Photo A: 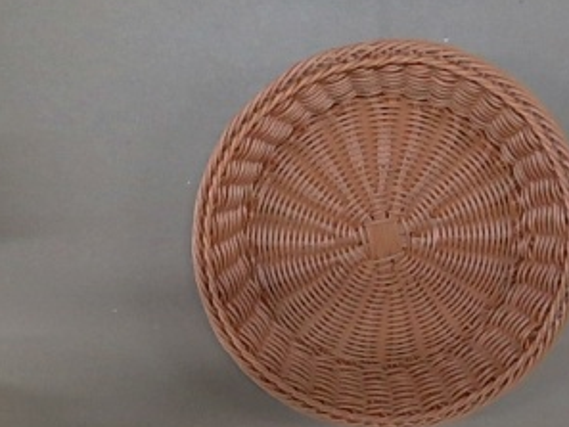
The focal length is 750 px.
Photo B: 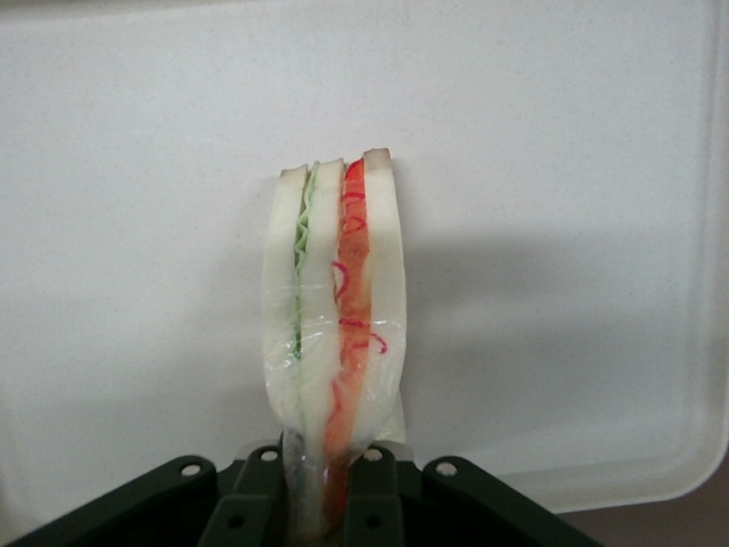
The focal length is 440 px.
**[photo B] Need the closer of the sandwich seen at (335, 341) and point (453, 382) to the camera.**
The sandwich seen at (335, 341).

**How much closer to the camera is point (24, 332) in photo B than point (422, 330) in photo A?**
390 mm.

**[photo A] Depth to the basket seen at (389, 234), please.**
About 591 mm.

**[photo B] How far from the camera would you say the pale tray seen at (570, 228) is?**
About 208 mm.

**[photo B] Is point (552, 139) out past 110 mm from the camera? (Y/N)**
Y.

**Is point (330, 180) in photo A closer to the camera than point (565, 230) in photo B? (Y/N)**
N.

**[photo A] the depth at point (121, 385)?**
About 631 mm.

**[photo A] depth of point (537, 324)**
About 559 mm.

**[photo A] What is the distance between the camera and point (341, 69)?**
About 537 mm.

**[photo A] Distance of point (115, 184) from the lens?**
About 610 mm.

